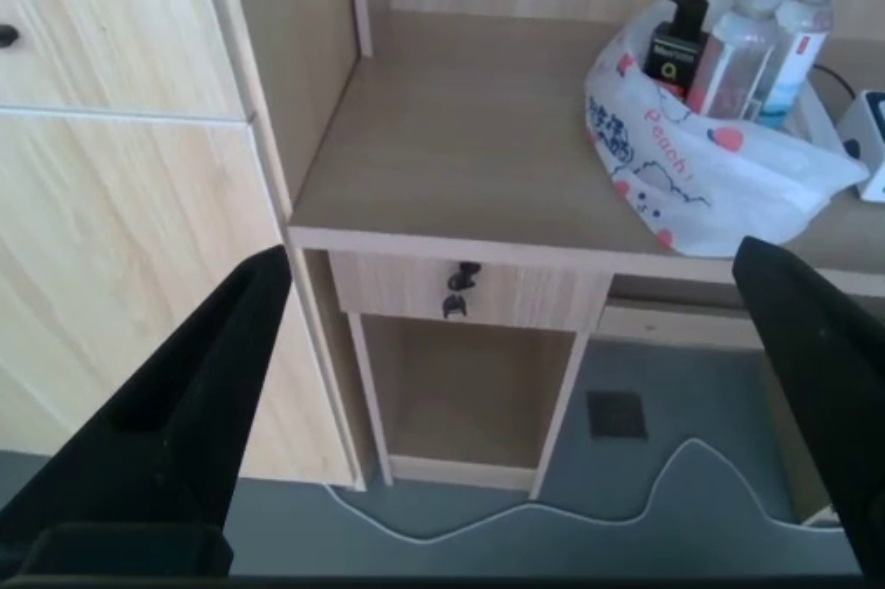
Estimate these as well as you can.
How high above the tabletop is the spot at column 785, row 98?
7.4 cm
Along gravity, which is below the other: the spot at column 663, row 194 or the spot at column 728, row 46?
The spot at column 663, row 194
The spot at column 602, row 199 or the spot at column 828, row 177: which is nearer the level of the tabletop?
The spot at column 602, row 199
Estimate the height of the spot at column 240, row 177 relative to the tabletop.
5.1 cm
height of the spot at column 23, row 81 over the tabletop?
12.6 cm
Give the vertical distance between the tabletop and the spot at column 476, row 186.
0.0 cm
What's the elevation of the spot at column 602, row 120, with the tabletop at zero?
4.0 cm
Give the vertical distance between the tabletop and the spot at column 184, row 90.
12.7 cm
